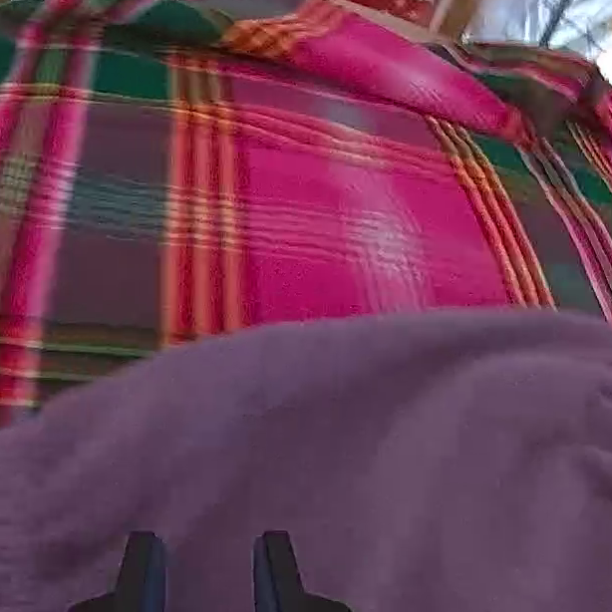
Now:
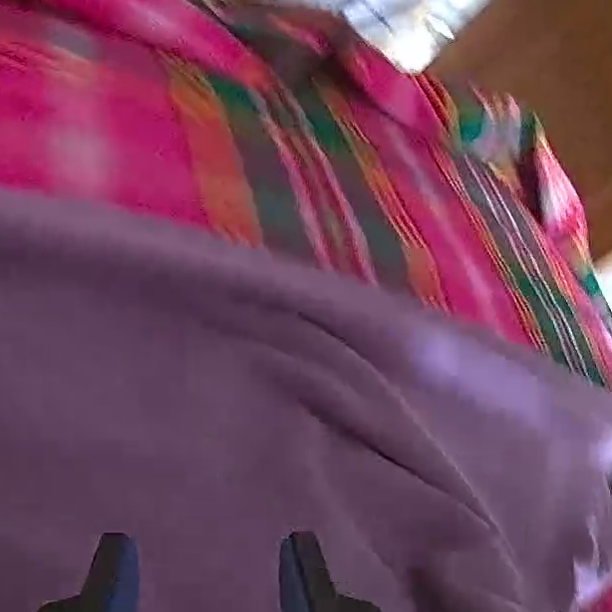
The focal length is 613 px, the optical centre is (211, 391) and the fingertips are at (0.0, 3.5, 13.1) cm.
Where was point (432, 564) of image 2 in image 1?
out of view
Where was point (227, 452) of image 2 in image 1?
[553, 551]
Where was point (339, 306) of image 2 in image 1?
out of view
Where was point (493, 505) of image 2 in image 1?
out of view
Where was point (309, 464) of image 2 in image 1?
out of view
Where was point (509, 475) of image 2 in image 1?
out of view
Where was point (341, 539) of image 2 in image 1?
out of view
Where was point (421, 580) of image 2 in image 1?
out of view
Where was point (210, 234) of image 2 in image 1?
[523, 321]
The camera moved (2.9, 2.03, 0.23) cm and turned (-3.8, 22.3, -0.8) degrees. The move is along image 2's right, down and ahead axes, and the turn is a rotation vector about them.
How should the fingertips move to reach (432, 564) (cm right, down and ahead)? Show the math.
Same point in image 1: out of view, so can't triangulate
Depth by eye ≈ 21.5 cm
Right of the camera ≈ 8.4 cm
Down from the camera ≈ 6.6 cm
Offset = (right, down, depth) − fingertips = (8.4, 6.6, 21.5) − (0.0, 3.5, 13.1) = (8.4, 3.1, 8.4) cm
Between the fingers? no
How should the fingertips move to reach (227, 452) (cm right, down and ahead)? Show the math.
Same point in image 1: (553, 551)
Lens distortion: too large to triangulate
Depth by eye ≈ 19.3 cm
Right of the camera = (x − centre x) × depth / focal length = (227 − 211) × 19.3 / 613 = 0.5 cm
Down from the camera = (y − centre y) × depth / focal length = (452 − 391) × 19.3 / 613 = 1.9 cm
Offset = (right, down, depth) − fingertips = (0.5, 1.9, 19.3) − (0.0, 3.5, 13.1) = (0.5, -1.6, 6.2) cm
Between the fingers? no
